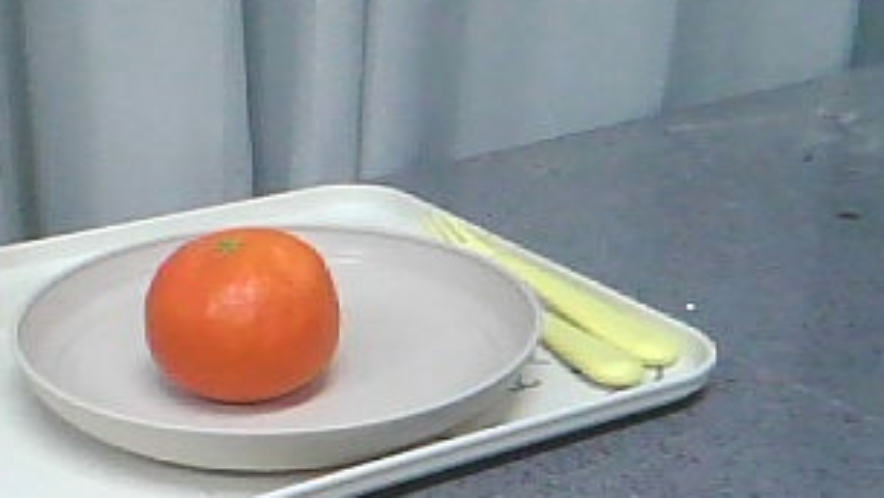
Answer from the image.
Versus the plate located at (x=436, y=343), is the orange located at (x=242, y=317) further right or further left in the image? left
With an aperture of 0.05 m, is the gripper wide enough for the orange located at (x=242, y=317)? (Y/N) N
